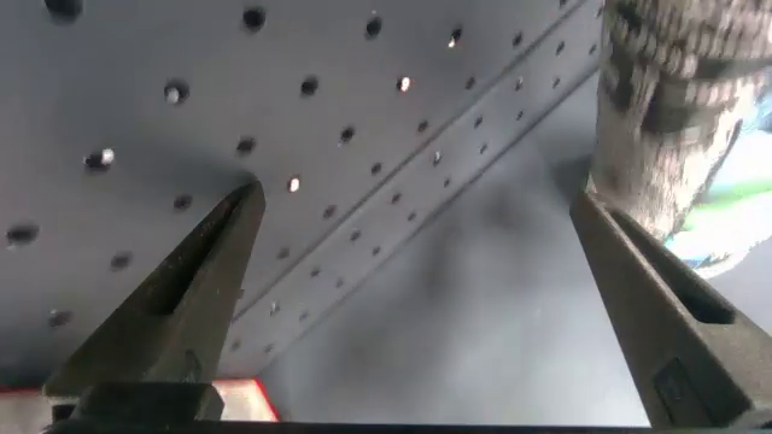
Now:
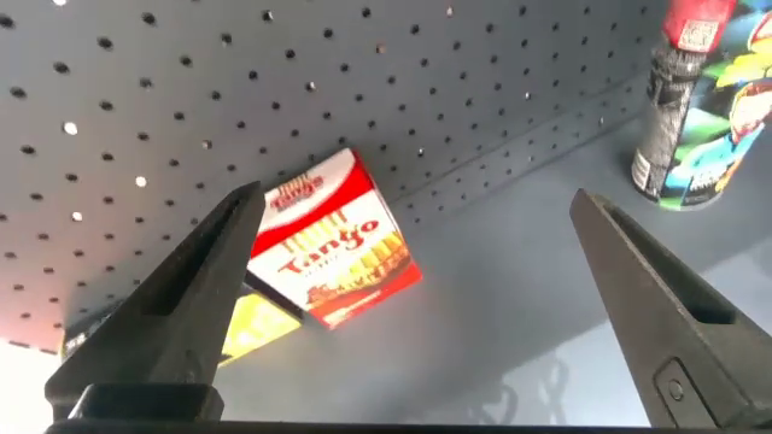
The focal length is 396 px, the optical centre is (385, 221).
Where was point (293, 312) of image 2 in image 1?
out of view
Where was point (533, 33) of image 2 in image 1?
out of view
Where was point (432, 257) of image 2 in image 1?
[311, 406]
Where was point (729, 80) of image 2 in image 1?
out of view
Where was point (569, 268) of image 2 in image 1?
[563, 397]
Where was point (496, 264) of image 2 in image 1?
[425, 407]
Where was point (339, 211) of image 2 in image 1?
out of view
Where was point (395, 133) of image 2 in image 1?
[55, 283]
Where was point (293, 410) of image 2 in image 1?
out of view
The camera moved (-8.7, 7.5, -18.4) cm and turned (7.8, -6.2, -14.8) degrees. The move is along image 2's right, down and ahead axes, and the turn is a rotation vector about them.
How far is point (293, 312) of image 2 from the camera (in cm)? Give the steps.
Same point in image 1: out of view, so can't triangulate
Estimated depth ≈ 36.6 cm
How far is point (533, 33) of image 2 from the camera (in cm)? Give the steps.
Same point in image 1: out of view, so can't triangulate
Estimated depth ≈ 27.3 cm
